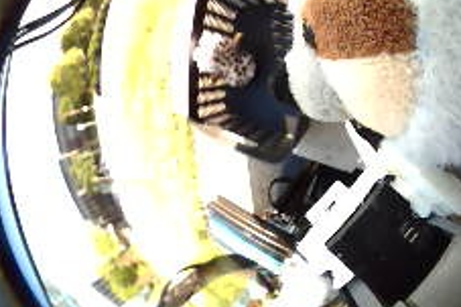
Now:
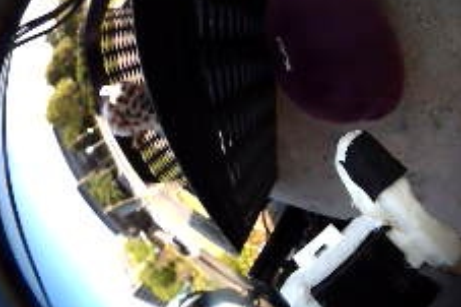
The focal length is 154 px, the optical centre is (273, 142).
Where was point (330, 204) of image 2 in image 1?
[341, 152]
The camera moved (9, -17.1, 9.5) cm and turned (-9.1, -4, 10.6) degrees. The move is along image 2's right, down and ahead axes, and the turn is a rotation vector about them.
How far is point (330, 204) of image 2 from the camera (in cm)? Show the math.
Match in image 1: (341, 152)
Lens distortion: too large to triangulate
Estimated depth ≈ 24.6 cm
